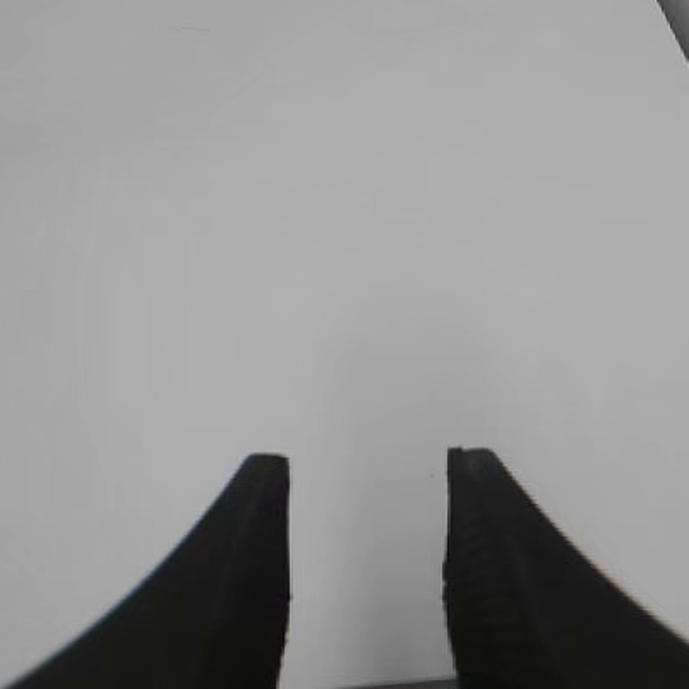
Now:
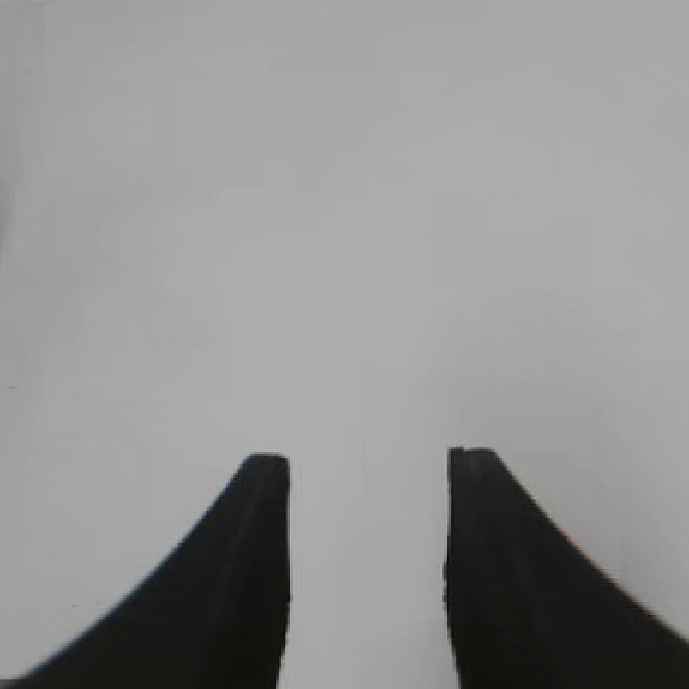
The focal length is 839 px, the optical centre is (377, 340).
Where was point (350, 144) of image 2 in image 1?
[206, 101]
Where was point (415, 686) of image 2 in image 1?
hidden
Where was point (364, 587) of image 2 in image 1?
hidden
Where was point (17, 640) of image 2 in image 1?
out of view
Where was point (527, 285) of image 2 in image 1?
[383, 247]
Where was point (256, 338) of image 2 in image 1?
[102, 299]
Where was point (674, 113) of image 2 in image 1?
[527, 84]
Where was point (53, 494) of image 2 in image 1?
out of view
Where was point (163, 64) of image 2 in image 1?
[3, 9]
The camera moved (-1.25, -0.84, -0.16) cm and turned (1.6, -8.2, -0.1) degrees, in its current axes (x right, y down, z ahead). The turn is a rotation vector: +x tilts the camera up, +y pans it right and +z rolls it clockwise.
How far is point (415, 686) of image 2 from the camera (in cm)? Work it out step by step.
Same point in image 1: hidden, so can't triangulate
Depth by eye ≈ 34.1 cm
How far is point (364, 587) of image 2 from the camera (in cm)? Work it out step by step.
Same point in image 1: hidden, so can't triangulate
Depth by eye ≈ 36.7 cm
